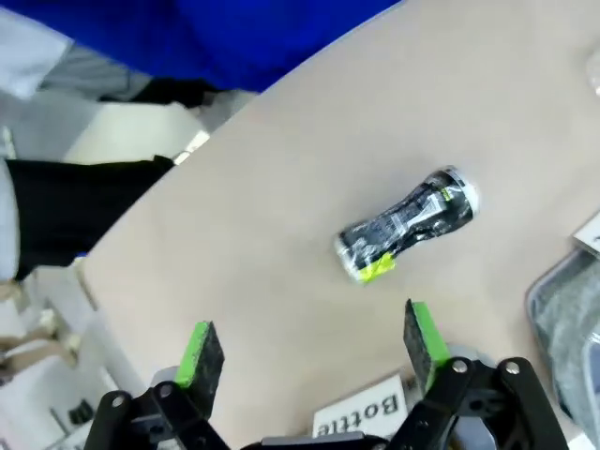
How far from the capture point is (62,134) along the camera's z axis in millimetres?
1481

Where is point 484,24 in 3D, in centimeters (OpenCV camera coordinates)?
(21.1, -23.6, 29.9)

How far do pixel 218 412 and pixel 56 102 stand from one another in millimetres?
1932

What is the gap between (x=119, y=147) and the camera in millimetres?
1412

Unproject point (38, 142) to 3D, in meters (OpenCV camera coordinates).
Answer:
(-1.530, -0.516, 1.525)

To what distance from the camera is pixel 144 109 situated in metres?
1.368

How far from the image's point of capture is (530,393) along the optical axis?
75mm

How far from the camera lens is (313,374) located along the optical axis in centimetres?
36.1

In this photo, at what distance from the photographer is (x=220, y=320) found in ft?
1.258

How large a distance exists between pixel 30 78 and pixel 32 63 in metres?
0.050

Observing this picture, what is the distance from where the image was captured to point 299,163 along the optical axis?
354 mm

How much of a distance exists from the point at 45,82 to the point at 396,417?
0.944m

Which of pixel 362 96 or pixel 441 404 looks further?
pixel 362 96

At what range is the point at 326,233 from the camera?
1.150 feet

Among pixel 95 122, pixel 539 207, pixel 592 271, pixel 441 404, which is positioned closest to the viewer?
pixel 441 404

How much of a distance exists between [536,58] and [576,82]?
0.192 ft

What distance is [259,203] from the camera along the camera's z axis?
36.6 cm

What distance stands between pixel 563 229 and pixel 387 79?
25.3 centimetres

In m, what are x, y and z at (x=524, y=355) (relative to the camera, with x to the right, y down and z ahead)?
(0.250, 0.140, 0.304)

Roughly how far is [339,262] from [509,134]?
0.752 feet

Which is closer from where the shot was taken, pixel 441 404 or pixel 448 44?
pixel 441 404

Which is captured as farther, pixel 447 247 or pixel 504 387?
pixel 447 247

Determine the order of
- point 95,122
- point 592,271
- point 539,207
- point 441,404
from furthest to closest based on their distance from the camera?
1. point 95,122
2. point 539,207
3. point 592,271
4. point 441,404
